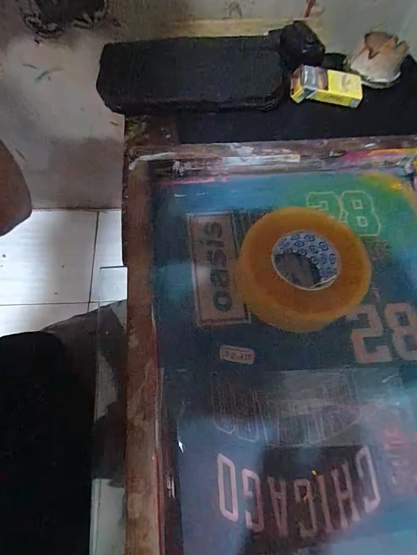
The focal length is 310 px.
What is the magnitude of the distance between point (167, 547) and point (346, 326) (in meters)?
0.298

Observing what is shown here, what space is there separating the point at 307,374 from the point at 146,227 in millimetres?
263

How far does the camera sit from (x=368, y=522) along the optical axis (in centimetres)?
30.2

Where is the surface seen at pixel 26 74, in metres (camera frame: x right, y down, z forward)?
(-0.459, -0.511, 0.795)

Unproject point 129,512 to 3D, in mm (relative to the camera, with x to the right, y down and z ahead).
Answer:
(-67, 200, 255)

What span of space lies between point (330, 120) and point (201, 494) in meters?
0.624

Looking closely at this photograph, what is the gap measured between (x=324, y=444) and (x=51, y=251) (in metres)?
1.112

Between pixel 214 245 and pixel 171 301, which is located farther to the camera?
pixel 214 245

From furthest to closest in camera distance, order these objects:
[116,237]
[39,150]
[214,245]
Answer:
1. [116,237]
2. [39,150]
3. [214,245]

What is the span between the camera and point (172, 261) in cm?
40.2

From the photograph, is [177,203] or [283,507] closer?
[283,507]

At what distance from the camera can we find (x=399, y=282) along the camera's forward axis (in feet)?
1.380

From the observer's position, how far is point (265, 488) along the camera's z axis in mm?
306

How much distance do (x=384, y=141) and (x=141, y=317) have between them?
0.426 metres

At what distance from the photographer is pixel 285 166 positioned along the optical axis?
0.469 meters

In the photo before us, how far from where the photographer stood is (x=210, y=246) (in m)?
0.424

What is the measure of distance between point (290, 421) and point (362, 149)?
15.47 inches

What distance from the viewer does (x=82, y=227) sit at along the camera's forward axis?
115.4 cm

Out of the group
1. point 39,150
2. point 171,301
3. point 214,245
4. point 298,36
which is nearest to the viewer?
point 171,301

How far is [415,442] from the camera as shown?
1.096 ft

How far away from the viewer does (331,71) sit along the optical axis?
0.542 m

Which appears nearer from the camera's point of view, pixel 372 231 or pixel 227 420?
pixel 227 420

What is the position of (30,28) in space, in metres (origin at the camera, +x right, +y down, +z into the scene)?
(-0.397, -0.554, 0.707)
